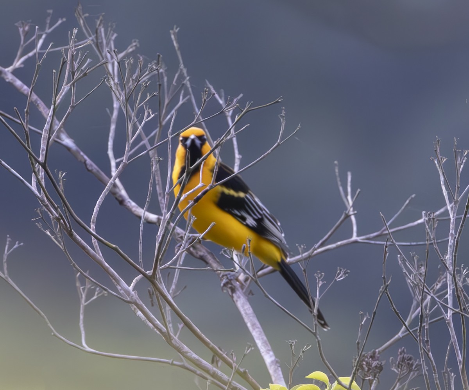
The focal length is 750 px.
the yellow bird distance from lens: 587 mm
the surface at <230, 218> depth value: 586 mm
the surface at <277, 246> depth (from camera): 600 mm
